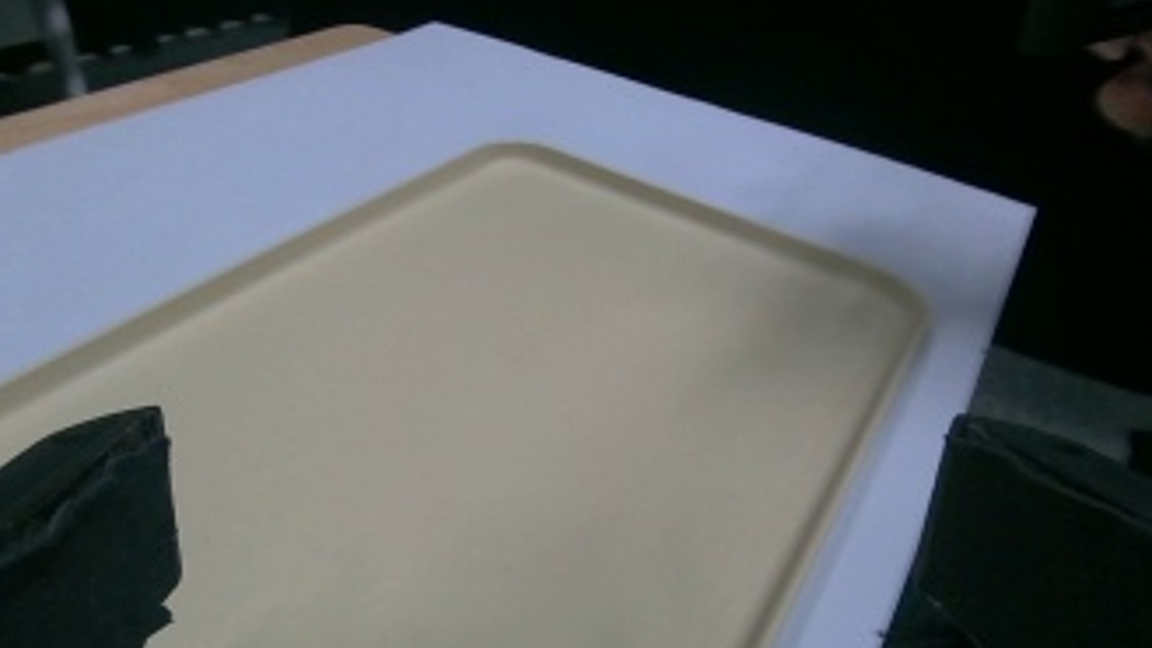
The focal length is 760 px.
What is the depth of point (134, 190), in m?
0.41
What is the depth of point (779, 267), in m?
0.40
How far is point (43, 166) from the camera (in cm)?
42.8
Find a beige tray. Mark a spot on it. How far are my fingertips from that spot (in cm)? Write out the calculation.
Where the fingertips would meet: at (541, 460), depth: about 11.4 cm
Beige tray: at (519, 397), depth: about 30.9 cm
Forward = object depth - fingertip depth = 30.9 - 11.4 = 19.5 cm
Right of the fingertips: about 0.8 cm
Down from the fingertips: about -1.3 cm
Straight-line distance = sqrt(forward^2 + right^2 + down^2) = sqrt(19.5^2 + 0.8^2 + (-1.3)^2) = 19.6 cm
